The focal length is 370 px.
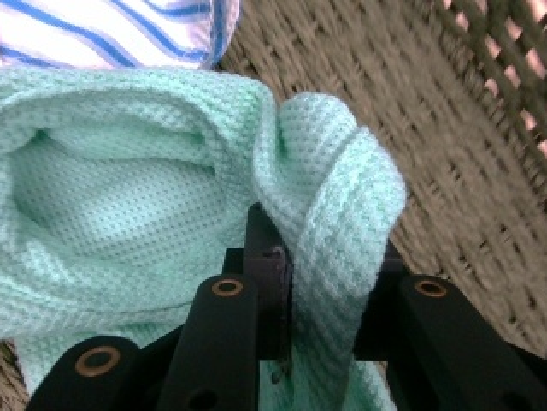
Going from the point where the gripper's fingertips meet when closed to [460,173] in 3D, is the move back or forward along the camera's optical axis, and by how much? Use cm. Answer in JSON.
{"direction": "forward", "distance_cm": 2.0}

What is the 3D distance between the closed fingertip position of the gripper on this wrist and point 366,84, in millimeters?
60

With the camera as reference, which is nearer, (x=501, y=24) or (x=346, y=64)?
(x=501, y=24)

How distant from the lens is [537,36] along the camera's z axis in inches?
4.12

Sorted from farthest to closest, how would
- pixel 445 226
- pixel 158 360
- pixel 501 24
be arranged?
pixel 445 226
pixel 501 24
pixel 158 360

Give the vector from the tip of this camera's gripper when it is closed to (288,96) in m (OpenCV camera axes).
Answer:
(-0.004, -0.046, 0.019)

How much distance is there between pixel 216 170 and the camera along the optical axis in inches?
3.88

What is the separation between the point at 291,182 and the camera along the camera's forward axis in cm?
8.5

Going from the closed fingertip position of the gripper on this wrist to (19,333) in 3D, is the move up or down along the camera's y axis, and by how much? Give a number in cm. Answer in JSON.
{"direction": "down", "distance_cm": 2.3}

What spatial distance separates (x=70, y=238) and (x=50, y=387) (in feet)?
0.179

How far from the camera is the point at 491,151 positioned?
0.135 meters

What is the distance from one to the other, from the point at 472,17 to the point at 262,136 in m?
0.087

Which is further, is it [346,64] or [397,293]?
[346,64]

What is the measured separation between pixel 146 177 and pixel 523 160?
0.429 feet

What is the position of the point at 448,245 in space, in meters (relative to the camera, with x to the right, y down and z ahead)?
(0.062, 0.014, 0.132)

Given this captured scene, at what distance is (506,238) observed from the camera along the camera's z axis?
13.3 cm

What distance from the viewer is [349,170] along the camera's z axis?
7.7 centimetres

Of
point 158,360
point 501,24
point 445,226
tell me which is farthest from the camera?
point 445,226

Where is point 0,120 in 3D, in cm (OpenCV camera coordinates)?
(-6.2, -1.9, 8.3)

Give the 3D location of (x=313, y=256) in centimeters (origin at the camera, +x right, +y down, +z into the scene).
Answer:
(0.8, 1.0, 7.7)

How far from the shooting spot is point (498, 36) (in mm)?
116

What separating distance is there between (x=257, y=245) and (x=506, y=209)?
10.3cm

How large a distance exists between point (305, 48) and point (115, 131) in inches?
2.96

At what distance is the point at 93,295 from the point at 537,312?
0.479 ft

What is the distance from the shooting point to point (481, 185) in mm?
134

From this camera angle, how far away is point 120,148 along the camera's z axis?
0.313 feet

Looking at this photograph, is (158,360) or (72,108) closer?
(158,360)
